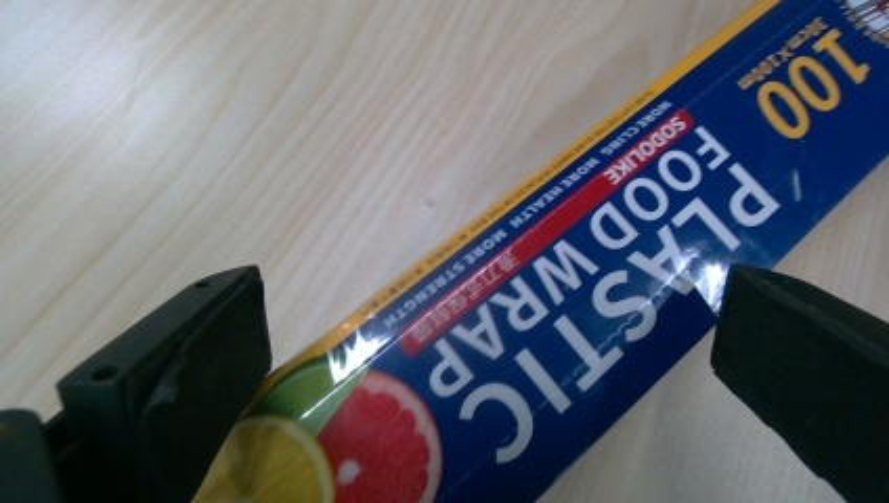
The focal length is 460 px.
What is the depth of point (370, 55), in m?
0.18
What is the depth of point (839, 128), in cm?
11.7
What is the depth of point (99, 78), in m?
0.17
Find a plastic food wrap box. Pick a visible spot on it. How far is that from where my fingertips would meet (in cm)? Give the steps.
Where the fingertips would meet: pixel (483, 282), depth: about 11.4 cm
Plastic food wrap box: pixel (468, 382), depth: about 9.1 cm
Forward = object depth - fingertip depth = 9.1 - 11.4 = -2.3 cm
Right of the fingertips: about -0.5 cm
Down from the fingertips: about 1.9 cm
Total distance = sqrt(forward^2 + right^2 + down^2) = sqrt((-2.3)^2 + (-0.5)^2 + 1.9^2) = 3.0 cm
